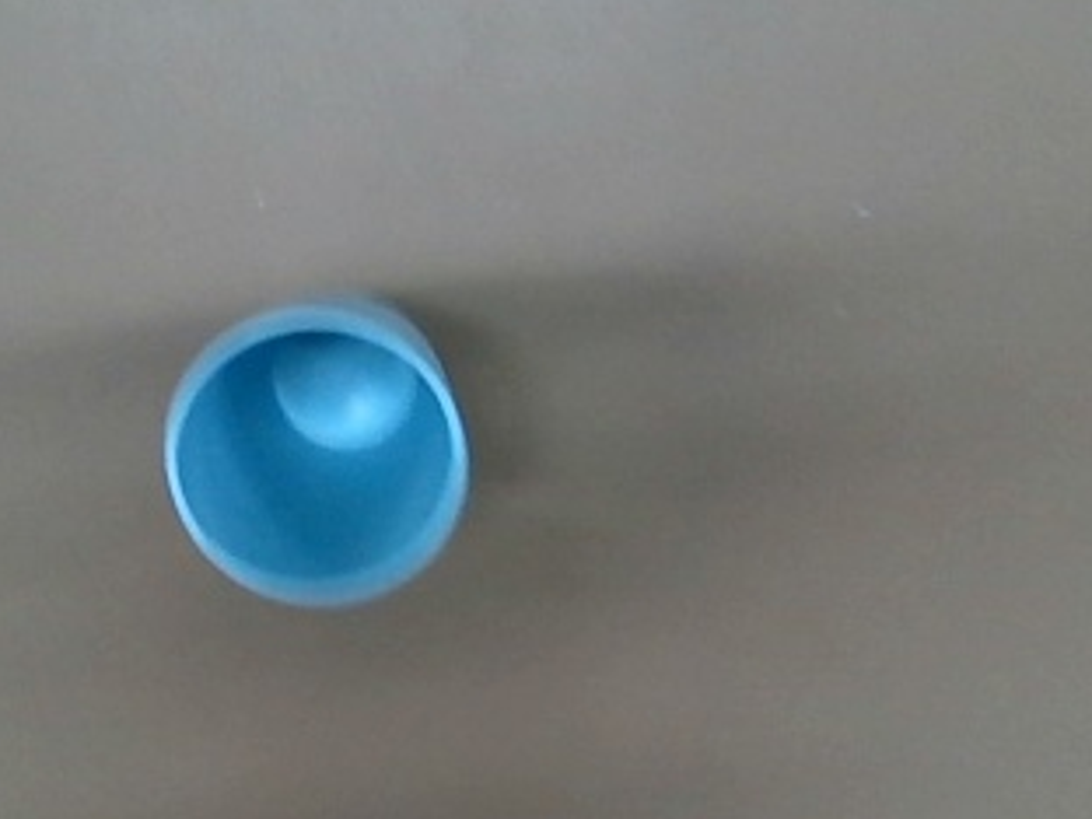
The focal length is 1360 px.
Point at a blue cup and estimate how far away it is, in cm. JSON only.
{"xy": [313, 432], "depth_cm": 45.6}
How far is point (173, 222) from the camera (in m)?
0.446
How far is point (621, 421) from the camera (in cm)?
46.5
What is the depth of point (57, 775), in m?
0.500
